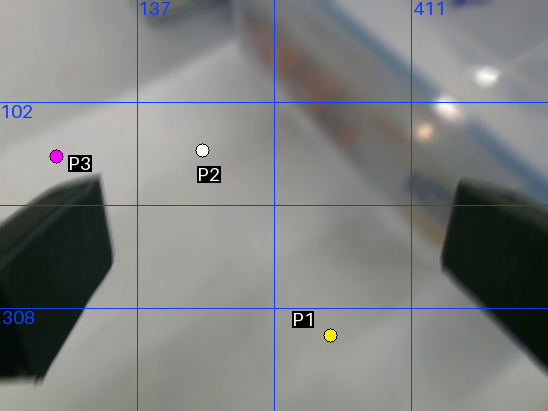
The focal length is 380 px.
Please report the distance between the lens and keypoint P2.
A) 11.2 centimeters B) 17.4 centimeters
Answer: B)
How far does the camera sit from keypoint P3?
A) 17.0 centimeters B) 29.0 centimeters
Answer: A)
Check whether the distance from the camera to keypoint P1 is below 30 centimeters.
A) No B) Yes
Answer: B)
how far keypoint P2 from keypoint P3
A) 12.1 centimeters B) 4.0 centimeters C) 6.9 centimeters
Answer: C)
